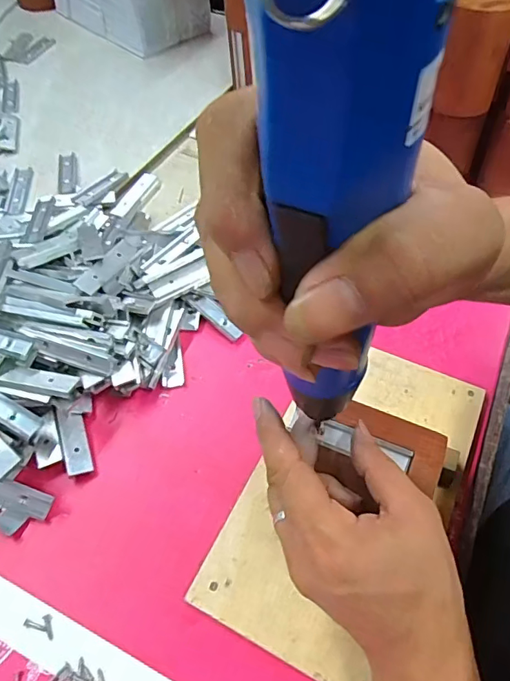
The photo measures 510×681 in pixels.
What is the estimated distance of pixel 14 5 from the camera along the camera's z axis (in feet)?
3.054

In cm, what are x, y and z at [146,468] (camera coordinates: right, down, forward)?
(-8.3, 10.1, 39.7)

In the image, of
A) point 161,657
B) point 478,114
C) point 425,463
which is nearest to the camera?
point 425,463

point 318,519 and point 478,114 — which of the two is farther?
point 478,114

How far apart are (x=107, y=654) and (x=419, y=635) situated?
20.9 cm

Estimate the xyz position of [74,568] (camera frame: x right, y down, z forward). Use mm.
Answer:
(-124, 159, 357)

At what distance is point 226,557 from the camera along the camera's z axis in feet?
1.135

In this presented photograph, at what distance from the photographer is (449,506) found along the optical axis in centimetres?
35.3

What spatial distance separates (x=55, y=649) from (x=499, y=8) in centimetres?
60.9

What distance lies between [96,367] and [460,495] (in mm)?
305

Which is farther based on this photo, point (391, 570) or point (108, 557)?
point (108, 557)

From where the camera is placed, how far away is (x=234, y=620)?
0.323 m

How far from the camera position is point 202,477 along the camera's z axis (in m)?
0.387

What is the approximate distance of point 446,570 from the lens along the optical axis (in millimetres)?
233

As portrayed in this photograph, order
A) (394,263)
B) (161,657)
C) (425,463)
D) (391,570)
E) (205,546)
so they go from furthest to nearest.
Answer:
(205,546) > (161,657) > (425,463) > (391,570) > (394,263)

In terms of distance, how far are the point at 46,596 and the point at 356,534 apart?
0.236 meters

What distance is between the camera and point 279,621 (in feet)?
1.041

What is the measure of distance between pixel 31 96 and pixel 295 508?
75.4cm

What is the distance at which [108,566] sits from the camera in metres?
0.357

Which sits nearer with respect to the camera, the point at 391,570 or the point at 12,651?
the point at 391,570

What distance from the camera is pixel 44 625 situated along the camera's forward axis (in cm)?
33.7

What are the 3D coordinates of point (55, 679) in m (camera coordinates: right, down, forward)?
(-0.120, 0.208, 0.318)

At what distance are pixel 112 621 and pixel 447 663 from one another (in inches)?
8.59
